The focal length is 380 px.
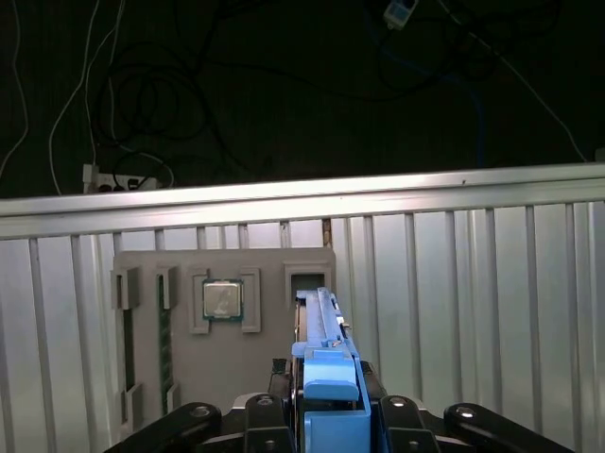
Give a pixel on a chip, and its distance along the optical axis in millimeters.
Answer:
(222, 300), 337 millimeters

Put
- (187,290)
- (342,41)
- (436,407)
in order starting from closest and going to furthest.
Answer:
(187,290), (436,407), (342,41)

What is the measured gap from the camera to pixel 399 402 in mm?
112

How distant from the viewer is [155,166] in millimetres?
1183

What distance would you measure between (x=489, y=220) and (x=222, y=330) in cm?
27.7

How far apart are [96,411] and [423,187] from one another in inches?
15.06

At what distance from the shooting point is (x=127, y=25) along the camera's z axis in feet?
3.821

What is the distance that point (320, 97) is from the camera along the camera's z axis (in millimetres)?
1176

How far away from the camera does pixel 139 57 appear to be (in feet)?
3.835

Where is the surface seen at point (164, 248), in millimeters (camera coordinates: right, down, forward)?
(-131, 16, 356)

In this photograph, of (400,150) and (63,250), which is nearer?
(63,250)

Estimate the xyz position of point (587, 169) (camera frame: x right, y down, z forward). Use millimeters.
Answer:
(278, -61, 360)

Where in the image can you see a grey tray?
(255,368)

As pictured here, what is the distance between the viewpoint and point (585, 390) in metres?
0.369

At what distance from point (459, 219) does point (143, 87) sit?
1.135 metres

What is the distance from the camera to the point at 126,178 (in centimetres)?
116.1

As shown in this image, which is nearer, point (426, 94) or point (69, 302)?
point (69, 302)

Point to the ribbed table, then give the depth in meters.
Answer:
(474,302), 0.364 meters

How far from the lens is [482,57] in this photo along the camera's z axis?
118.0 cm

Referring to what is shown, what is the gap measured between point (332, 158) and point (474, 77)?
1.713 ft
